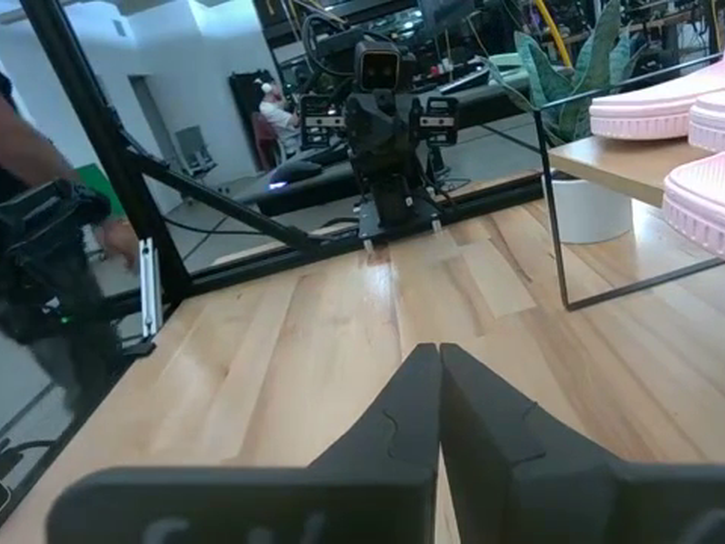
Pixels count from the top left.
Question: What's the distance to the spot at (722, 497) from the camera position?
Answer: around 3.4 cm

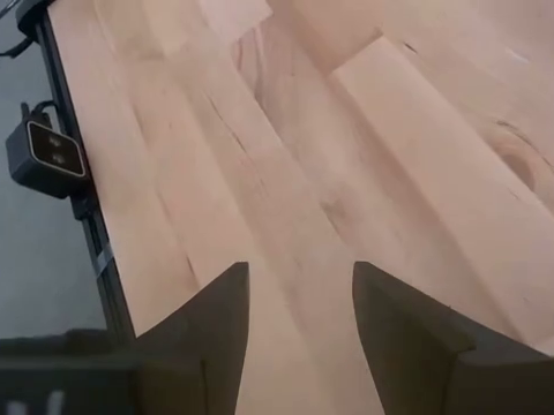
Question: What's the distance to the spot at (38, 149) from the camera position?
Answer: around 26.9 cm

